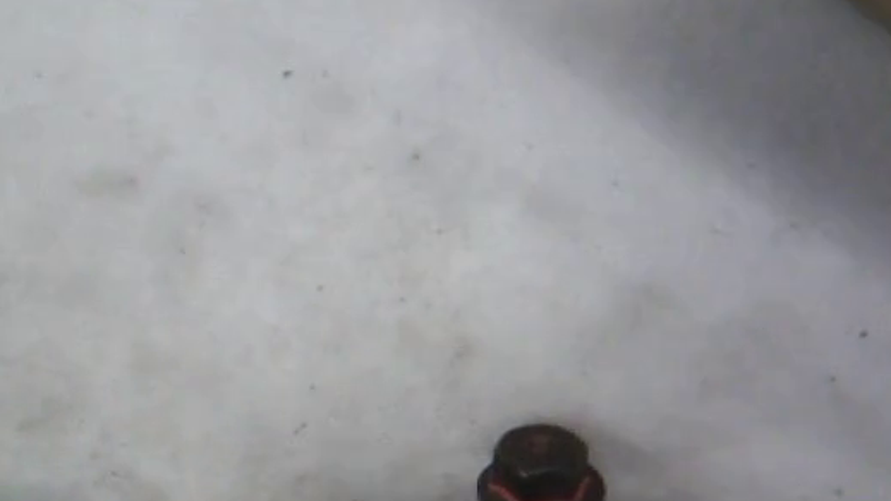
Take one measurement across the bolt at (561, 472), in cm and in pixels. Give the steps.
Physical size ≈ 1.9 cm
Edge pixels: (490, 463), (601, 477)
Size in the image = √((601 - 490)² + (477 - 463)²) = 112 px
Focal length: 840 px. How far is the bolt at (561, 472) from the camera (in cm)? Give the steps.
Depth = focal length · physical size / size in the image = 840 · 1.9 / 112 = 14.2 cm
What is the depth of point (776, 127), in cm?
12.8
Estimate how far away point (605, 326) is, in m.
0.14
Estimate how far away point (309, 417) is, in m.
0.14
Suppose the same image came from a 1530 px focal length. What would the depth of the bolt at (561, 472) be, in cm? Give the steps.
Depth = focal length · physical size / size in the image = 1530 · 1.9 / 112 = 26.0 cm
